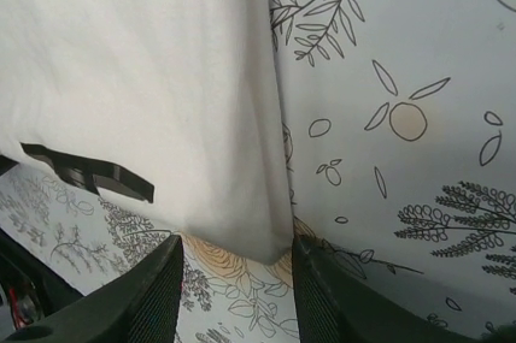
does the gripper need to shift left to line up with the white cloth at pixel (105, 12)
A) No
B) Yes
B
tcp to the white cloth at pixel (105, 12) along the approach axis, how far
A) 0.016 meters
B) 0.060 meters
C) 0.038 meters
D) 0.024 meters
B
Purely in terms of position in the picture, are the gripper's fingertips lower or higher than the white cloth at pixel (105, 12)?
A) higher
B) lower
B
